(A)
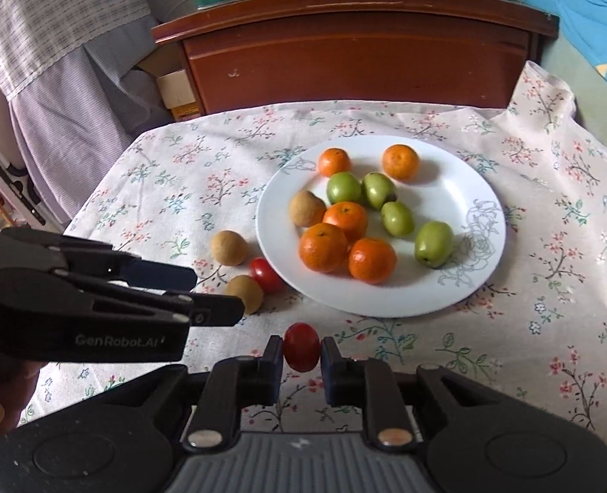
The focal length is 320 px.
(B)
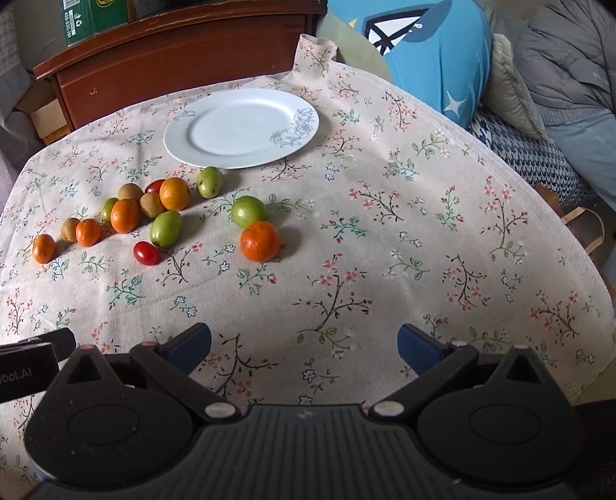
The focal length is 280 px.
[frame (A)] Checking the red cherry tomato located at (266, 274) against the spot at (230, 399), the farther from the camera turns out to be the red cherry tomato located at (266, 274).
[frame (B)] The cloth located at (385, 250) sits 24.2 centimeters from the camera.
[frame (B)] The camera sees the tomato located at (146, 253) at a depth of 21.8 centimeters.
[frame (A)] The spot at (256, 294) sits 21.2 centimeters from the camera.
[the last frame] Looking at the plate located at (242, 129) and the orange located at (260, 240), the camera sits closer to the orange.
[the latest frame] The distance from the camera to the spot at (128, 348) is 17.9 centimeters.
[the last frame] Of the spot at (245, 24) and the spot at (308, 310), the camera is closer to the spot at (308, 310).
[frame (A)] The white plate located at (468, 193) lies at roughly 25.3 centimeters from the camera.
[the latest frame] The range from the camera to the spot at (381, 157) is 32.9 centimeters.
